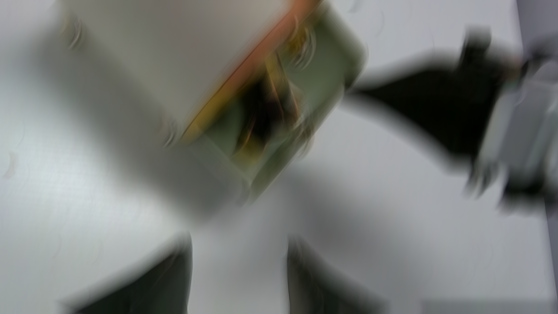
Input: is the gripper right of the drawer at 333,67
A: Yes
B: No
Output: B
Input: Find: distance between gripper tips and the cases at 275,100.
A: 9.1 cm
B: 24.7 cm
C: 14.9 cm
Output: B
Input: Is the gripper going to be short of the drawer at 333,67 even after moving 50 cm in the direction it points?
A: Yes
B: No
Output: B
